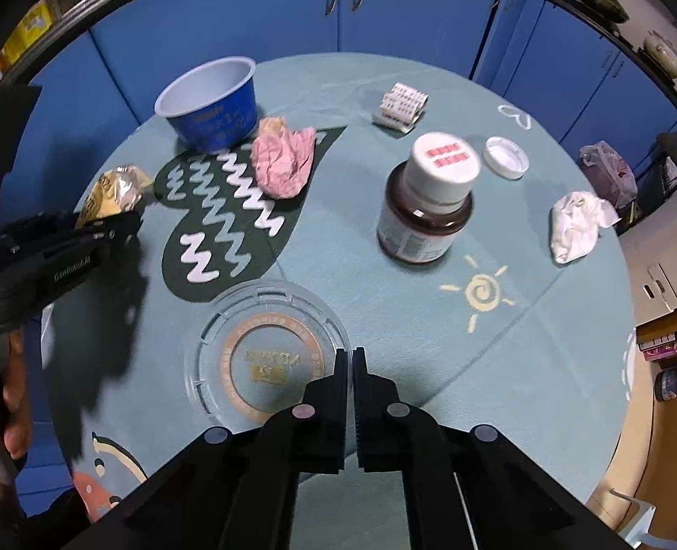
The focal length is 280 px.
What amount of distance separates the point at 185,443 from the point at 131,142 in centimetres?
29.9

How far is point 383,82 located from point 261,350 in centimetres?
27.1

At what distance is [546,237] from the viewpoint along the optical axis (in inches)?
6.57

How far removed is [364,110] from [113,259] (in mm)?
242

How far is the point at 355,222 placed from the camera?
0.171m

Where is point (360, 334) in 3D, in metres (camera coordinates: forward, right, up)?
(0.145, 0.011, -0.031)

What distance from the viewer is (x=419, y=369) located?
0.451 feet

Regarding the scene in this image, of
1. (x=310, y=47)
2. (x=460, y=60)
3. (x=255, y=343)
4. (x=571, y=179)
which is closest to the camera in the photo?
(x=255, y=343)

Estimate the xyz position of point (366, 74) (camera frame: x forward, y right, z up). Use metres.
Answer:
(0.244, 0.028, 0.216)

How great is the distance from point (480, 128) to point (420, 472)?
26.8 cm

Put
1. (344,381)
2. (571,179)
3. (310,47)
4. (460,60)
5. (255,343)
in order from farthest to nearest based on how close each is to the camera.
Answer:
(460,60), (310,47), (571,179), (255,343), (344,381)

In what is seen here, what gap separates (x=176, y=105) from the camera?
7.17 inches

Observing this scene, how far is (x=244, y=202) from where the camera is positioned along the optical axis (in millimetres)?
179

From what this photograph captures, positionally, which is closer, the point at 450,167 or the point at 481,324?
the point at 450,167

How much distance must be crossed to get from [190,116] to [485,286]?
227mm

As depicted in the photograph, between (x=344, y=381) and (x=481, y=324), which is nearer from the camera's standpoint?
(x=344, y=381)

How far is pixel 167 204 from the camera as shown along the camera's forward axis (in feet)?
0.600

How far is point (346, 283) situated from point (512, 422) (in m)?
0.129

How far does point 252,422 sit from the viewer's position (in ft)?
0.420

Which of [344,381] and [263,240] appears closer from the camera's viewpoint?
[344,381]

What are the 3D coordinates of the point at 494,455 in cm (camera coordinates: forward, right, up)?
(5.3, 4.0, -4.6)

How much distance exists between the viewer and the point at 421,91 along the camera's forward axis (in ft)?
0.762

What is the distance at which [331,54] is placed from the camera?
0.270 metres
